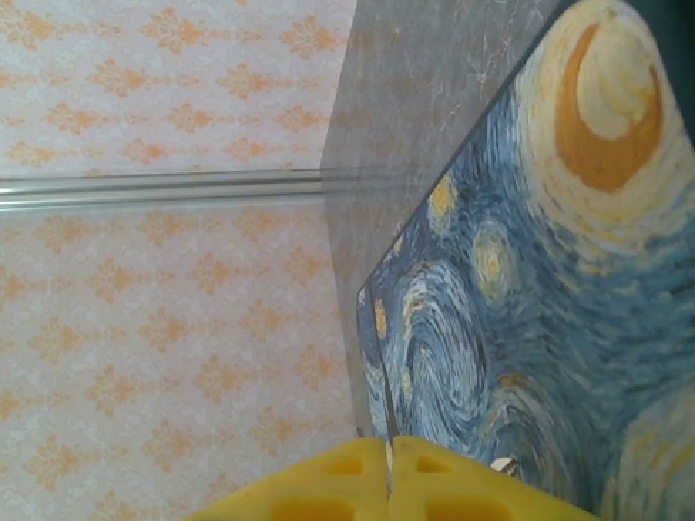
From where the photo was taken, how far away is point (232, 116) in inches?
25.87

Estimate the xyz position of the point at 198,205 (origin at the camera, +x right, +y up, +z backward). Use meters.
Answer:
(-0.205, 0.076, -0.790)

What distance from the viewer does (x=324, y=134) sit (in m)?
0.713

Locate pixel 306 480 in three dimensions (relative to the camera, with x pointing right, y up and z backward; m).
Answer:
(-0.005, -0.030, -0.076)

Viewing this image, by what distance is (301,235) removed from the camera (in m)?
0.799

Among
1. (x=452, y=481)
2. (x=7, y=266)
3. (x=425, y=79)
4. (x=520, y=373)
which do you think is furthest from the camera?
(x=7, y=266)

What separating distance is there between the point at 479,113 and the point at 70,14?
1.314 ft

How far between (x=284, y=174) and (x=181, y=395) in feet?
1.058

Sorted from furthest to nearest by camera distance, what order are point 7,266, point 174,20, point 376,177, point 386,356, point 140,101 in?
point 7,266 > point 140,101 > point 174,20 > point 376,177 > point 386,356

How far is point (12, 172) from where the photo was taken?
2.370 ft

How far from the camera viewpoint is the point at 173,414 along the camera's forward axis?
2.294ft

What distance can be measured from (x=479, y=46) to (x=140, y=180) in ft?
1.981

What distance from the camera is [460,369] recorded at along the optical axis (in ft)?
0.388

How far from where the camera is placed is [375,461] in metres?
0.081

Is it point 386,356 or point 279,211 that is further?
point 279,211

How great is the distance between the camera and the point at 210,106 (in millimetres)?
635

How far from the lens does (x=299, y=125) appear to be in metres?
0.688

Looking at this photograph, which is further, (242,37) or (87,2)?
(242,37)

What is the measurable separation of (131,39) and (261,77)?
129mm

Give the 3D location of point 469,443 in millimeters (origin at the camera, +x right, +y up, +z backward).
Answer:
(26, -38, -116)

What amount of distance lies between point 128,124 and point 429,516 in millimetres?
666

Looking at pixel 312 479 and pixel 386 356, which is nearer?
pixel 312 479

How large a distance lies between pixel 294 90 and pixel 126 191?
286mm
